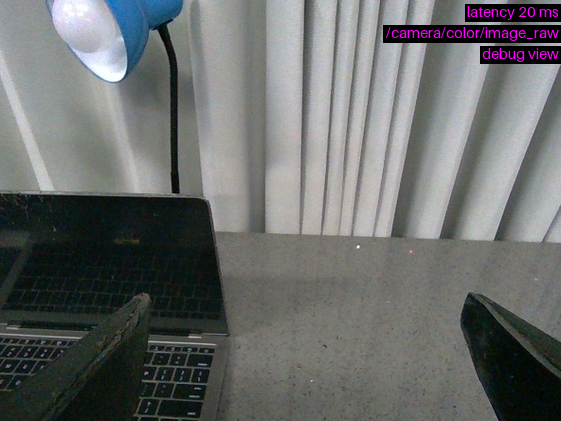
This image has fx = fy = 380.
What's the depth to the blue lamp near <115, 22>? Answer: Approximately 34.9 centimetres.
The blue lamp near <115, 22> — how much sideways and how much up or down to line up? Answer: 15.4 centimetres to the left and 5.5 centimetres up should do it.
